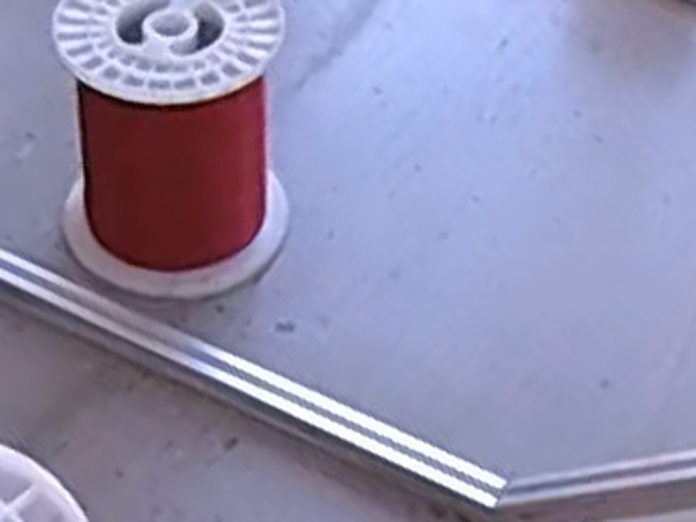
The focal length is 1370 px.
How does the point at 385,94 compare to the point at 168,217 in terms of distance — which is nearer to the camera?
the point at 168,217

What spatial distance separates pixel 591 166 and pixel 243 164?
1.302 feet

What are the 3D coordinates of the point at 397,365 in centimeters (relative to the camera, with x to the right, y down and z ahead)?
(4.4, 9.1, 121.3)

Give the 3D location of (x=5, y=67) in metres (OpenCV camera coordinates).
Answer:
(-0.368, -0.207, 1.455)

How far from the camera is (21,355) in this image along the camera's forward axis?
3.884 feet

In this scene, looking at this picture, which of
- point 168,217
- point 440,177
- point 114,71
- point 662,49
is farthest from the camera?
point 662,49

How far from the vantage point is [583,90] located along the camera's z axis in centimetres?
150.2

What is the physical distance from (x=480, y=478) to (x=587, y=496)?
0.128 m

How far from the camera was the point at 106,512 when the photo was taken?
1.074 m

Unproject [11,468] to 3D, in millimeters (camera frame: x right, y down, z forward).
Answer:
(-142, 87, 584)

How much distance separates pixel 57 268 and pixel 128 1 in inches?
10.34

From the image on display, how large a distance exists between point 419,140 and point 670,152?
0.264 m

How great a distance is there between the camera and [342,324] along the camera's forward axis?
4.072 ft

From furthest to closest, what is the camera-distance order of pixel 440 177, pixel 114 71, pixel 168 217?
pixel 440 177 > pixel 168 217 > pixel 114 71

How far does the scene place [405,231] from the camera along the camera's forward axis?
1.327 m

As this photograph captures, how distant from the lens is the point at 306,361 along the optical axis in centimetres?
121.1

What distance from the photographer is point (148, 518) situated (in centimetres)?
107.8

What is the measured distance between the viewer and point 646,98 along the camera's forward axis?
4.918 feet

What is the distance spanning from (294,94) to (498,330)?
383 mm

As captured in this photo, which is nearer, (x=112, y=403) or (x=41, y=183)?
(x=112, y=403)

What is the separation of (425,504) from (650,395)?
22.6 centimetres

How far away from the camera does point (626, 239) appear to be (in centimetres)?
133.5

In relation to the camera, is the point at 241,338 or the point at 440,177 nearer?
the point at 241,338
